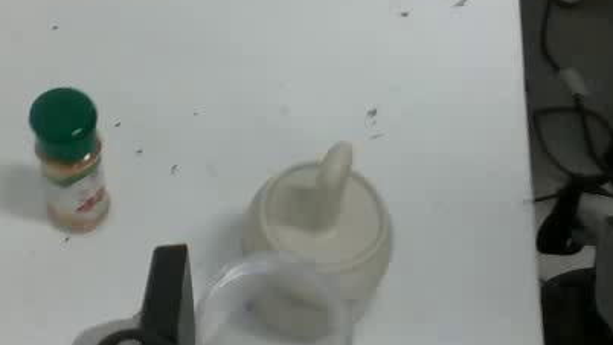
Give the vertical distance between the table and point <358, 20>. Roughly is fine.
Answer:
It's 0 cm up.
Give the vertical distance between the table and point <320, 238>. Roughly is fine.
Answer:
It's 8 cm up.
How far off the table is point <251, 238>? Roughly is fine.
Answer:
Its height is 7 cm.
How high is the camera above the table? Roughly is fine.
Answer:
It's 50 cm up.
